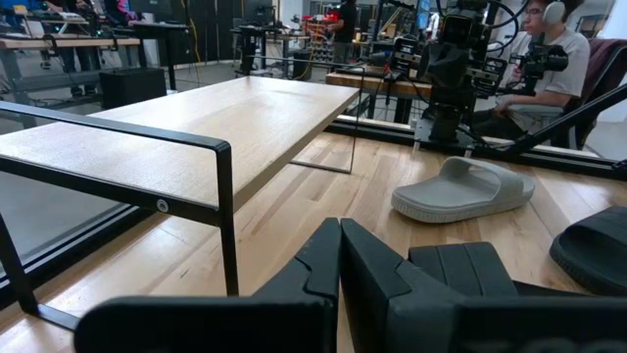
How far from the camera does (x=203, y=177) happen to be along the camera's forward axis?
19.4cm

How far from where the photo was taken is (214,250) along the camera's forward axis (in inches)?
14.30

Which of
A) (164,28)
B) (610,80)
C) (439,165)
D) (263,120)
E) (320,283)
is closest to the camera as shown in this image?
(320,283)

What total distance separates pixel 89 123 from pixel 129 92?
3.410 meters

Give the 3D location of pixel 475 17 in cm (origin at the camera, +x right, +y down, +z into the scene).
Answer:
(26.8, -27.0, 52.5)

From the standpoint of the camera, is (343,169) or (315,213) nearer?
(315,213)

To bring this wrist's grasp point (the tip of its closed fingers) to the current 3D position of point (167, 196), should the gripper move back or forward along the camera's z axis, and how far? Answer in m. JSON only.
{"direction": "forward", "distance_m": 0.062}

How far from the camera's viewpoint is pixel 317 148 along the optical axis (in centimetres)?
68.8

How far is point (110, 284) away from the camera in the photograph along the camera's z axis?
305 millimetres

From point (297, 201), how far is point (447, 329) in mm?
439

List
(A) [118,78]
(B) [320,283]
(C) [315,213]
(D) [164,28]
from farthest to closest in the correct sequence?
(D) [164,28], (A) [118,78], (C) [315,213], (B) [320,283]

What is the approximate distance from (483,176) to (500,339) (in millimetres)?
509

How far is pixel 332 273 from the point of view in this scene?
0.068 metres

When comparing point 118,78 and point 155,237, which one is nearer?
point 155,237

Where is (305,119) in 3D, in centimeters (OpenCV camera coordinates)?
(-1.1, -6.2, 32.8)

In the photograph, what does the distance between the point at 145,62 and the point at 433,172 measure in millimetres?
3960

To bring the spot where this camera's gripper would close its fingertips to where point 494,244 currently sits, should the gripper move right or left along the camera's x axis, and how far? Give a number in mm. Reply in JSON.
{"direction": "right", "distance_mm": 221}

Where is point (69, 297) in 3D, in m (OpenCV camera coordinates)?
(-0.225, 0.108, 0.287)

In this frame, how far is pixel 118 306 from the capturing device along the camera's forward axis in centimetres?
3.4

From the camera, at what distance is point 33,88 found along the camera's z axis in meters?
2.726

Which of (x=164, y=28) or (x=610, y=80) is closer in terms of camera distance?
(x=610, y=80)

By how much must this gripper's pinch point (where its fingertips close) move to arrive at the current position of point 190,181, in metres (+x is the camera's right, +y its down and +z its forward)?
(-0.084, -0.017, 0.078)

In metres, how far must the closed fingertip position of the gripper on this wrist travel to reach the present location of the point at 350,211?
0.351

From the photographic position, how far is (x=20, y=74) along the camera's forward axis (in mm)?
2655

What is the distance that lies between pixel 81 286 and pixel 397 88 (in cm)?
164.6

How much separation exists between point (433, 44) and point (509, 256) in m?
0.381

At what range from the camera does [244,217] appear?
0.427 m
